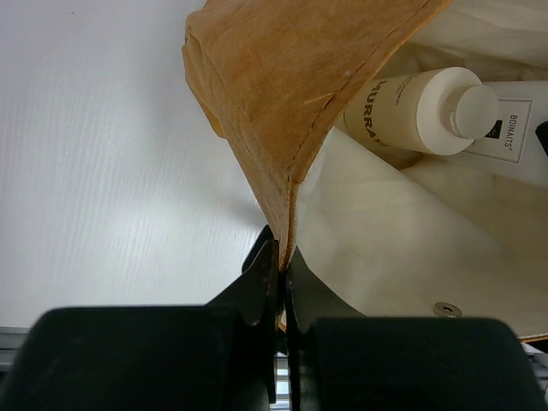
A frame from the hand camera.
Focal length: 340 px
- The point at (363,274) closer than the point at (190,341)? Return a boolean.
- false
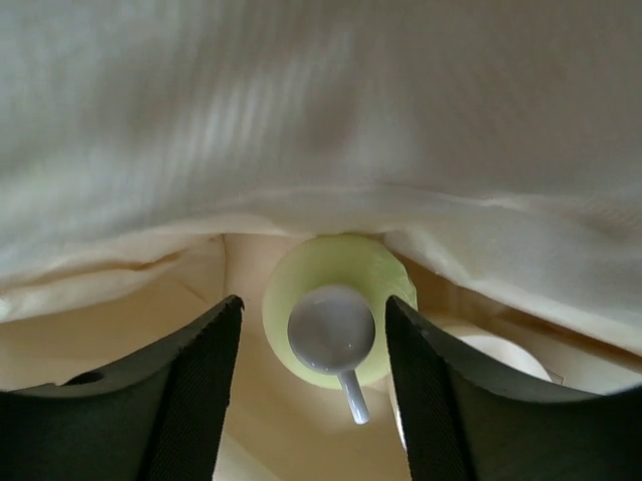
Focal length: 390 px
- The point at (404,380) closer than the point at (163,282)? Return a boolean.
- true
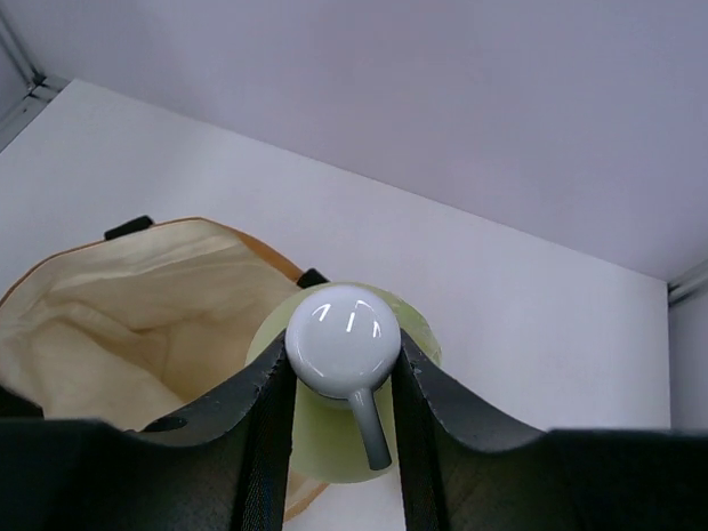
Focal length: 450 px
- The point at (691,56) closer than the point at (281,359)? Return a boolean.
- false
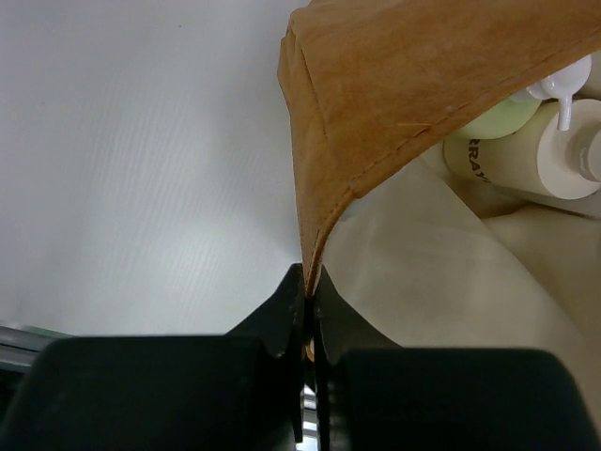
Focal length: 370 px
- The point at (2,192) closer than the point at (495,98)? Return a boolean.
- false
